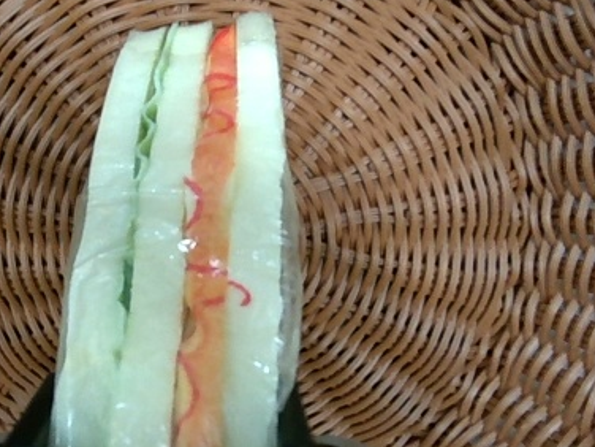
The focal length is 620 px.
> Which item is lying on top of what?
The wrapped sandwich is on the wicker
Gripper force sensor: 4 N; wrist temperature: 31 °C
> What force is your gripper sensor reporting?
4 N
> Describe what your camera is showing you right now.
A sandwich wrapped in clear plastic, seen edge-on, lies on brown woven wicker. Its pale bread slices have a thin green filling on one side and an orange-red filling on the other. Small dark shapes poke in at the bottom edge of the view.
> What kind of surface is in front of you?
Brown woven wicker
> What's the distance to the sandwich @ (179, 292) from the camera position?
Maybe 13.3 centimetres.
